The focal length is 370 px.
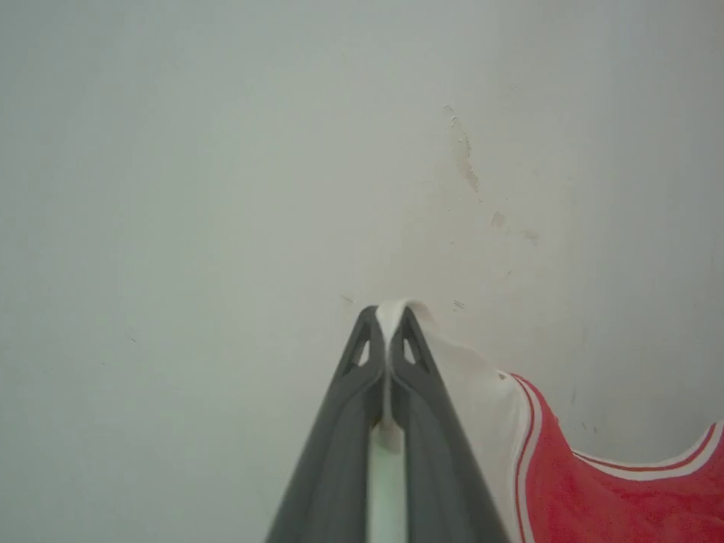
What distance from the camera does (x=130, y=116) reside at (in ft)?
1.051

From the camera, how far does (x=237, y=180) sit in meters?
0.344

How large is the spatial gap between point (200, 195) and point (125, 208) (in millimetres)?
59

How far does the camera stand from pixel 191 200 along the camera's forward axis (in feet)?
1.118

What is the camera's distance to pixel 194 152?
0.334m

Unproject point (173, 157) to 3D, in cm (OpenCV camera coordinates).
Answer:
(-16.0, -9.7, 33.1)

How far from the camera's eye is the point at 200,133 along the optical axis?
0.333 meters

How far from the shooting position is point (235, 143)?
34.0 cm

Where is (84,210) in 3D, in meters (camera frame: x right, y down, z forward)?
(-0.227, -0.051, 0.322)

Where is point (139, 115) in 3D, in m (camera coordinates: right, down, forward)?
(-0.185, -0.130, 0.322)

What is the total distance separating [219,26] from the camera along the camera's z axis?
0.332m

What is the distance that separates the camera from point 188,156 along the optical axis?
1.094 feet

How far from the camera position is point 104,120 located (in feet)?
1.038
